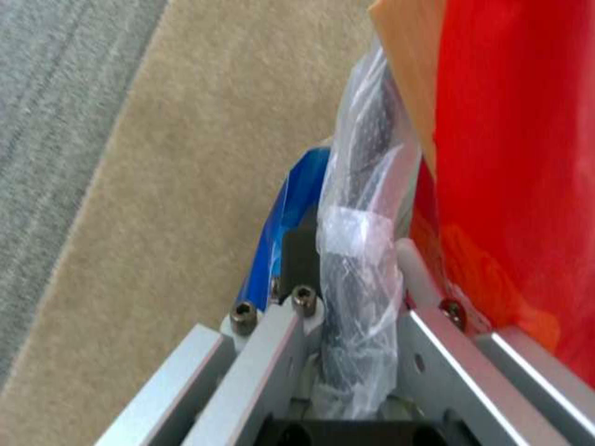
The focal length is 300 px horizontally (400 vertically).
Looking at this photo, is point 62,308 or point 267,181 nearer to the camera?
point 62,308

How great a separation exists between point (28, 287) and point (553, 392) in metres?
0.453

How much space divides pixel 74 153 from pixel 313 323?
42.5 cm

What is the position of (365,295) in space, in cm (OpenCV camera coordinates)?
(2.3, 1.7, 9.7)

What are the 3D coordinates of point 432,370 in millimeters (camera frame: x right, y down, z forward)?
(36, 28, 79)

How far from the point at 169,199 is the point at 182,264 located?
0.069m

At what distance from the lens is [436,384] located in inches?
3.06

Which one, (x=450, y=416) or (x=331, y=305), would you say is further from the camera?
(x=331, y=305)

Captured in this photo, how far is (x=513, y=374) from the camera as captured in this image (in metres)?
0.075

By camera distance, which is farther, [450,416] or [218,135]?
[218,135]

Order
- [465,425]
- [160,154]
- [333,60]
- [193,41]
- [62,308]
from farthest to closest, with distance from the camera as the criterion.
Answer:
[333,60] → [193,41] → [160,154] → [62,308] → [465,425]

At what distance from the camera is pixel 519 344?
78 millimetres

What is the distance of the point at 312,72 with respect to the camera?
0.510 metres

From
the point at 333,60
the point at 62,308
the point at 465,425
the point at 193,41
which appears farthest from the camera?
the point at 333,60

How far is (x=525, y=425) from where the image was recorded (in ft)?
0.190

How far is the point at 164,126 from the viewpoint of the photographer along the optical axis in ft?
1.389

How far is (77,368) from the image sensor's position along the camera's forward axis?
328mm

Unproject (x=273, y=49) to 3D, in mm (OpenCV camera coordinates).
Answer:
(-38, -221, 504)

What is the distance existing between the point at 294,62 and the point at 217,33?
0.129 meters

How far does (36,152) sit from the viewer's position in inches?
14.89

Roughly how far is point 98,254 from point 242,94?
0.258 metres

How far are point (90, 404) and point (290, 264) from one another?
0.329 metres

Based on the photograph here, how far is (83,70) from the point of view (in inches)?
16.55
